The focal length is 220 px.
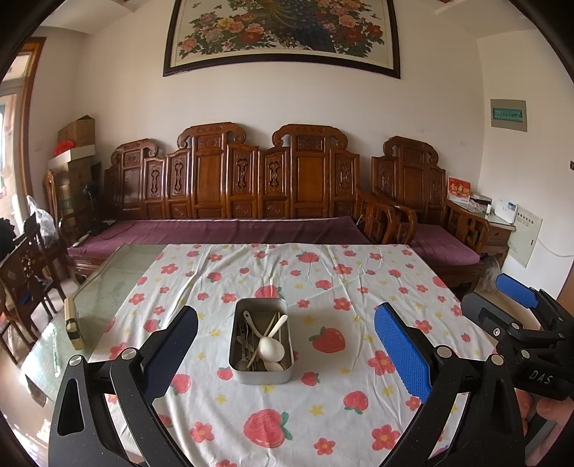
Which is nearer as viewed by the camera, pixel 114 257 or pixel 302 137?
pixel 114 257

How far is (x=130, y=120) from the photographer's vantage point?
1.26 meters

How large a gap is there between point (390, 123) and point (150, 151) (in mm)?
1835

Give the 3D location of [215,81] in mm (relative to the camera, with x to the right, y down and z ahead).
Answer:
(-512, -1169, 1205)

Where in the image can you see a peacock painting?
[280,32]

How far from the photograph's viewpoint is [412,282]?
26.34 inches

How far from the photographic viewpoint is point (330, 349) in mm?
449

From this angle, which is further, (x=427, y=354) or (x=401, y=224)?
(x=401, y=224)

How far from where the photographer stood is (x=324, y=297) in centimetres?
61.0

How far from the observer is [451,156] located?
138.8 cm

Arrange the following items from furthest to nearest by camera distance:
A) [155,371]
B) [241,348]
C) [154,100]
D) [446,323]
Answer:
[154,100], [446,323], [241,348], [155,371]

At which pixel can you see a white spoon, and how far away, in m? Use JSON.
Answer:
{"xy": [271, 345], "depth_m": 0.418}

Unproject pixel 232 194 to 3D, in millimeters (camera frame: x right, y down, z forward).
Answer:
(-372, -345, 1458)

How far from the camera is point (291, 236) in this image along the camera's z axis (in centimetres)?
122.5

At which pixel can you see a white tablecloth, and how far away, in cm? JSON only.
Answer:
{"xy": [323, 412], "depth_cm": 31.1}

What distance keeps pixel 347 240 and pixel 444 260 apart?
58.0 centimetres

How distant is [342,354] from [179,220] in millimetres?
1387

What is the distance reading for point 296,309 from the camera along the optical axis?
1.859 feet

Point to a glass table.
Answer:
[107,287]

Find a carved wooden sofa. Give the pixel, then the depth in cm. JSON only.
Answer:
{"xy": [229, 179], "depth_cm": 143.5}

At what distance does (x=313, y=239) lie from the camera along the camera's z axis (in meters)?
1.20

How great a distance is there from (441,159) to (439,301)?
4.792 feet
